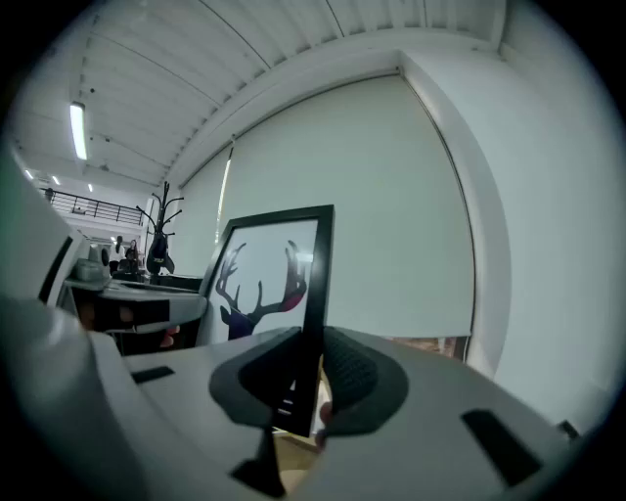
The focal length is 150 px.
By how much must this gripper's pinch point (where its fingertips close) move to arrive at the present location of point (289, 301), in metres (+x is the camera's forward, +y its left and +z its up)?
(0.018, 0.015, 0.010)

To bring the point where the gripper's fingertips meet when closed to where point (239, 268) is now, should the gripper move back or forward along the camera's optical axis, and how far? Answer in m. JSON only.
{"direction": "forward", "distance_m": 0.042}

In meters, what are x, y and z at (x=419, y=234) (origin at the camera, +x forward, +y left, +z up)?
(0.568, -0.460, 0.080)

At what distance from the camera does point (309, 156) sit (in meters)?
0.85

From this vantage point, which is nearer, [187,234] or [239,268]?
[239,268]

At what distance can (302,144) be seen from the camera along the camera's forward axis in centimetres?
88.7

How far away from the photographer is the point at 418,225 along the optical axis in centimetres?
57.2

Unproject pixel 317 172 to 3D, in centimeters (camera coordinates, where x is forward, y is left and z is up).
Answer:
(81.0, -1.9, 47.1)

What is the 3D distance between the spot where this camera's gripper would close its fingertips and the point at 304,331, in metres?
0.01

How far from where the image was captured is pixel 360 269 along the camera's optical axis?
2.159ft

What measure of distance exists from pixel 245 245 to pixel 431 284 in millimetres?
698

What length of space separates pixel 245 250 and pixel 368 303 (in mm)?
614

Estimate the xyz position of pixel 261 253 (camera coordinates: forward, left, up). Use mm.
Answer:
(148, 54, -1)

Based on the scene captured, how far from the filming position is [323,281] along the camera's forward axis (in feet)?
0.40

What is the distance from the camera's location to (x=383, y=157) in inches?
25.97

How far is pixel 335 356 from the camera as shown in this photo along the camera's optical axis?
0.09m

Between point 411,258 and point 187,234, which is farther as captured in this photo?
point 187,234

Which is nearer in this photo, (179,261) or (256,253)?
(256,253)

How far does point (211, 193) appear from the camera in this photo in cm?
131.7

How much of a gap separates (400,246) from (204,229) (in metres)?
1.63

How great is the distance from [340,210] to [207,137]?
75.01 inches

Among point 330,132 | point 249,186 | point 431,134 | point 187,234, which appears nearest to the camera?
point 431,134

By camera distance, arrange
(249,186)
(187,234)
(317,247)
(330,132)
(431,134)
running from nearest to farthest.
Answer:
(317,247)
(431,134)
(330,132)
(249,186)
(187,234)

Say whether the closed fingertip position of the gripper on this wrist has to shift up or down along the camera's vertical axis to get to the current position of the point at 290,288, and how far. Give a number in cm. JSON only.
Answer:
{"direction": "up", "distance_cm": 2.1}

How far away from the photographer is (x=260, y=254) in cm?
14.8

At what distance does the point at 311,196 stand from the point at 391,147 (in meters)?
0.53

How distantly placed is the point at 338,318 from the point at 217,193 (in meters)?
1.52
